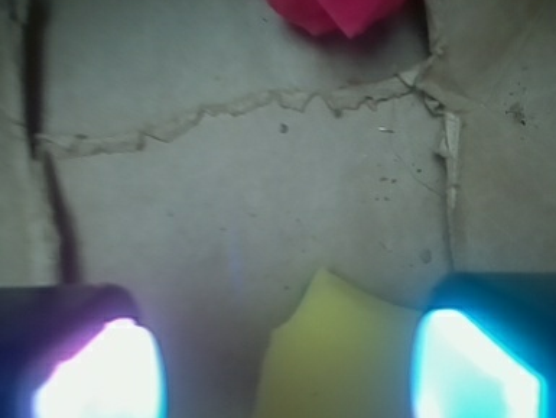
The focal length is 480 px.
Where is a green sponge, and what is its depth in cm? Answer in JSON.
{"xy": [332, 389], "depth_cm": 12.7}
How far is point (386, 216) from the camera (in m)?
0.129
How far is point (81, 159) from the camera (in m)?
0.127
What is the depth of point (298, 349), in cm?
12.7
